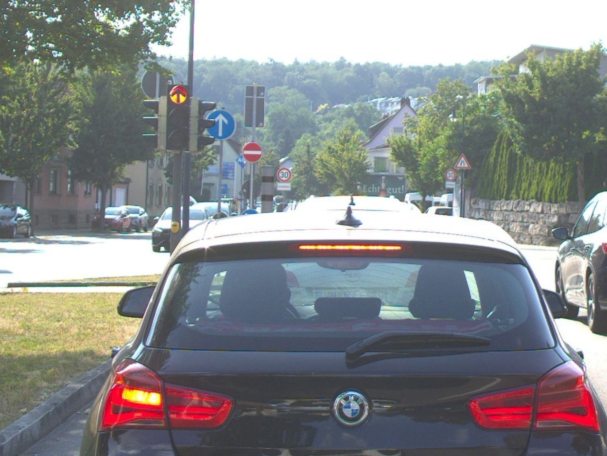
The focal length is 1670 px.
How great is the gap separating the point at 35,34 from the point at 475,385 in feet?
38.7

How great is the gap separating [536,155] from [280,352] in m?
70.1

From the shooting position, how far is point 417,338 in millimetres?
5424

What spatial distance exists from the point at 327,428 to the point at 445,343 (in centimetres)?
57

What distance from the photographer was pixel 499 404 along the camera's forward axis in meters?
5.00

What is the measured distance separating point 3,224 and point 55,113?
10.5 metres

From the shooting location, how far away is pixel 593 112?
200ft

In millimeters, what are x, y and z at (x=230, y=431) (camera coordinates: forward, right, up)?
(4915, -214, -594)

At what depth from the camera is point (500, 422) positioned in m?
4.93

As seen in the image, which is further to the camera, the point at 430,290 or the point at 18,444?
the point at 18,444

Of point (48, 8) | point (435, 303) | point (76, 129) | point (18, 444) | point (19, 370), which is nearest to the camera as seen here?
point (435, 303)

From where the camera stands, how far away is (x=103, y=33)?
1934 cm

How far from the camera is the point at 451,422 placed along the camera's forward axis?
491cm

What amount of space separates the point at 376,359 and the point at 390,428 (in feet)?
0.66

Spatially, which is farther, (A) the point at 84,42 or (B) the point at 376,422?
(A) the point at 84,42

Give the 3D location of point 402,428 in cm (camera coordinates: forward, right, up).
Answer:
(487, 29, -58)

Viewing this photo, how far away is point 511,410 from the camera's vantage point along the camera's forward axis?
4.94 metres

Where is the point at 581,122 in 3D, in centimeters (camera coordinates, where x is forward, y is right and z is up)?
(6125, 1028, 387)

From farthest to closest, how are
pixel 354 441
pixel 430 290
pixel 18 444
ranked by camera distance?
pixel 18 444 > pixel 430 290 > pixel 354 441

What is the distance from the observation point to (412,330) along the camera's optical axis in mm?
5036

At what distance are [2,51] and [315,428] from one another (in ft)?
39.1

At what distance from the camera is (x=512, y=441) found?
492 centimetres

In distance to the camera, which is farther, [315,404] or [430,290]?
[430,290]
